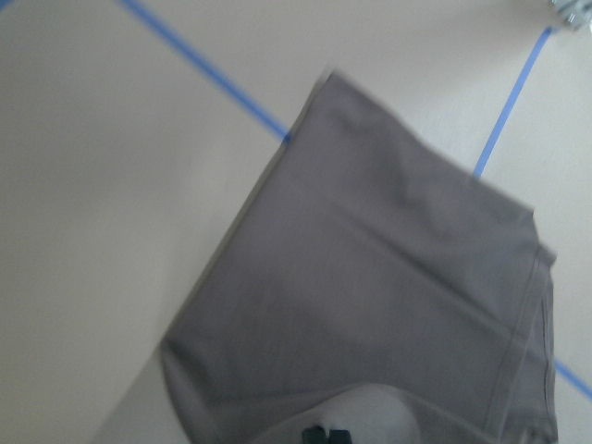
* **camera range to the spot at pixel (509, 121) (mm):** 479
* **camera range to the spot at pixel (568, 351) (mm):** 461
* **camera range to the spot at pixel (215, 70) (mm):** 356
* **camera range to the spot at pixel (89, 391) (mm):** 289
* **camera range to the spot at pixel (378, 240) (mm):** 393
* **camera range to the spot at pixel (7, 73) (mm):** 299
